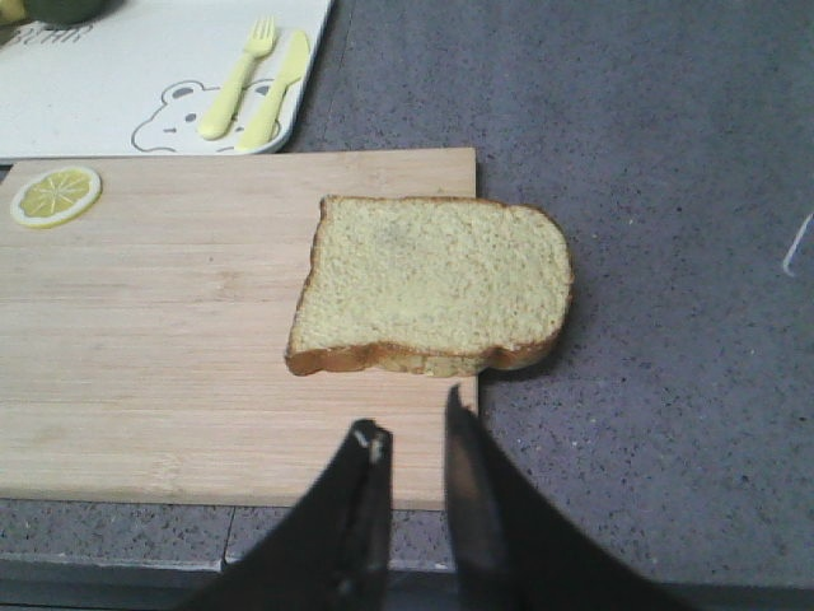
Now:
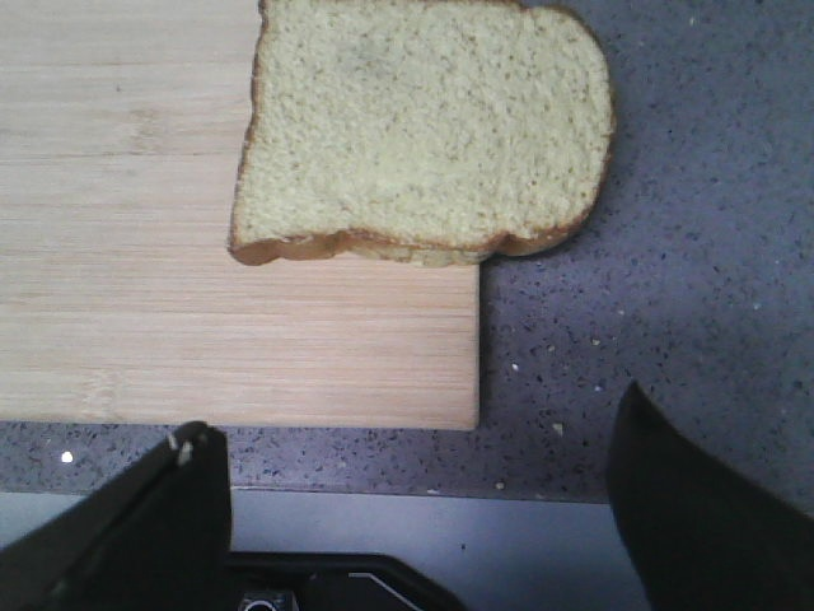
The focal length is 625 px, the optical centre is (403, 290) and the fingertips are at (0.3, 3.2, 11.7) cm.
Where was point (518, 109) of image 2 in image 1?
[502, 267]
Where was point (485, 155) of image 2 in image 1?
[479, 295]
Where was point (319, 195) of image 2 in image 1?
[356, 320]
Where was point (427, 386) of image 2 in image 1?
[436, 466]
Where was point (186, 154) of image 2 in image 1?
[257, 300]
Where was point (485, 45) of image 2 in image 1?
[478, 227]
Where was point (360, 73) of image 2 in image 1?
[389, 244]
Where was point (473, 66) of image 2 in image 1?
[470, 240]
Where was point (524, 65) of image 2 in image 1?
[506, 240]
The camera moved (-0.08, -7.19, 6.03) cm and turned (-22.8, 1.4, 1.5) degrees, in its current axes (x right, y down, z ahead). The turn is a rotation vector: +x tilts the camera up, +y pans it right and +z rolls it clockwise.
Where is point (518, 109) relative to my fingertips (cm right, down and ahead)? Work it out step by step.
Same point in image 1: (502, 267)
Lens distortion: small
With the camera's turn undone = (502, 267) rotated by (22.8, -1.4, -1.5) degrees = (491, -2)
Parallax in y = -2 - 109 = -111 px
Pixels from centre = -2 - 290 = -292 px
Depth = (focal length * move down - pixels from centre * move ahead) / parallax = (625 * (-7.19) - (-292) * 6.03) / (-111) = (-4493.75 - (-1760.76)) / (-111) = -2732.99 / (-111) = 24.6 cm
Right of the camera = (x - centre x) * depth / focal length = (518 - 403) * 24.6 / 625 = 4.5 cm
Down from the camera = (y - centre y) * depth / focal length = (109 - 290) * 24.6 / 625 = -7.1 cm
From the fingertips = (right, down, depth) - fingertips = (4.5, -7.1, 24.6) - (0.3, 3.2, 11.7) = (4.2, -10.3, 12.9) cm
Is that point where the fingertips would close? no
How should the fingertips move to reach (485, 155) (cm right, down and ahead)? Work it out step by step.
Same point in image 1: (479, 295)
Lens distortion: small
With the camera's turn undone = (479, 295) rotated by (22.8, -1.4, -1.5) degrees = (466, 31)
Parallax in y = 31 - 155 = -124 px
Pixels from centre = 31 - 290 = -259 px
Depth = (focal length * move down - pixels from centre * move ahead) / parallax = (625 * (-7.19) - (-259) * 6.03) / (-124) = (-4493.75 - (-1561.77)) / (-124) = -2931.98 / (-124) = 23.6 cm
Right of the camera = (x - centre x) * depth / focal length = (485 - 403) * 23.6 / 625 = 3.1 cm
Down from the camera = (y - centre y) * depth / focal length = (155 - 290) * 23.6 / 625 = -5.1 cm
From the fingertips = (right, down, depth) - fingertips = (3.1, -5.1, 23.6) - (0.3, 3.2, 11.7) = (2.8, -8.3, 11.9) cm
Is that point where the fingertips would close? no
